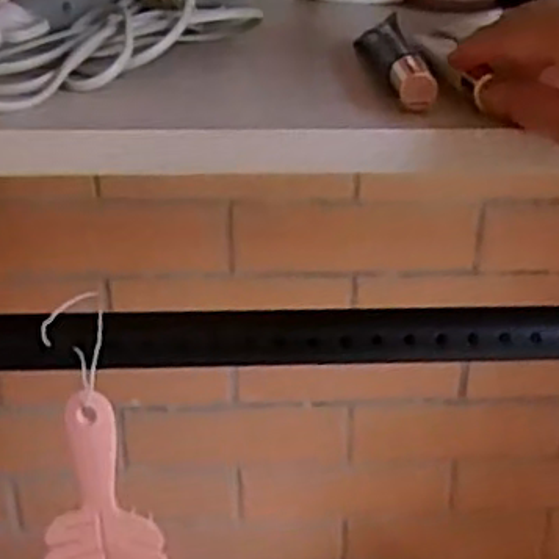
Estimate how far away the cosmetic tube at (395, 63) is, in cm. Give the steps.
Edge pixels: (372, 26), (426, 111)
Actual size ≈ 4.9 cm
Size in pixels = √((426 − 372)² + (111 − 26)²) = 101 px
Focal length ≈ 890 px
Distance from the camera = focal length × actual size ÷ size in pixels = 890 × 4.9 ÷ 101 = 43.2 cm
